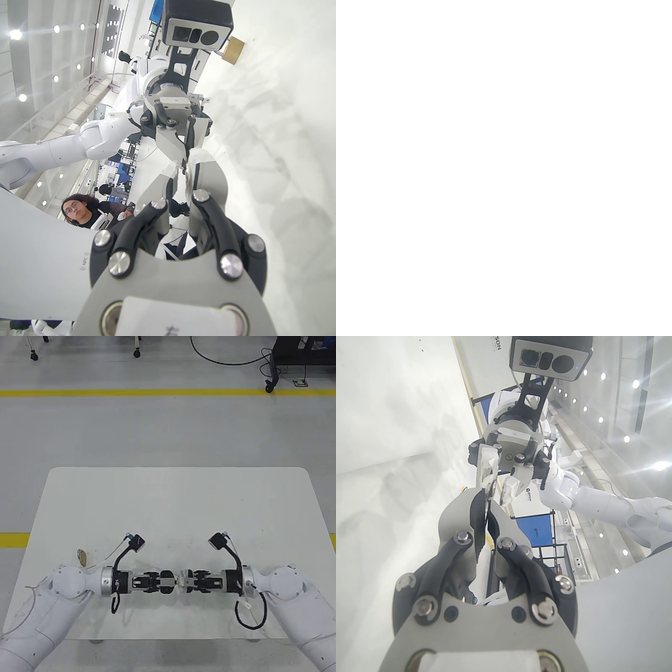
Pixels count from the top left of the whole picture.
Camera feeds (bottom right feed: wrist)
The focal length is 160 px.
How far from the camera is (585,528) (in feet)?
19.271

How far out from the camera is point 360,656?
4.28 inches

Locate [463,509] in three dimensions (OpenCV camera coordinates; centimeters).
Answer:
(-2.7, 0.4, 10.4)

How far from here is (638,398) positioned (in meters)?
3.858

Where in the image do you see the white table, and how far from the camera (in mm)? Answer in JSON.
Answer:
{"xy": [344, 493], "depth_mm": 115}

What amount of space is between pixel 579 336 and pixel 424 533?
25.8 centimetres

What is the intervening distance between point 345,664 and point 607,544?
634.8cm

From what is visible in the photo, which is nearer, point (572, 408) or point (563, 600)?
point (563, 600)

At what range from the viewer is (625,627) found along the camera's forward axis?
0.312m

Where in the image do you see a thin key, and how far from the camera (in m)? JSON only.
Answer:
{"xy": [489, 493], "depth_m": 0.129}

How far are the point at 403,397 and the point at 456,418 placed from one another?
19.7 cm

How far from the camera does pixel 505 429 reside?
0.195 meters

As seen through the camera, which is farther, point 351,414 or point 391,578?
point 391,578

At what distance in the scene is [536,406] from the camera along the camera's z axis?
217 mm

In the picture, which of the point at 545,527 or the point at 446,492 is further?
the point at 545,527

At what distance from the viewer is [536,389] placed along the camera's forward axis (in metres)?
0.195

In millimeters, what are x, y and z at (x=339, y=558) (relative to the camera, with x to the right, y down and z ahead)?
(-126, 43, 106)

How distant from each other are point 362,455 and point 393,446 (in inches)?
1.77

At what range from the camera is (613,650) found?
30.2cm
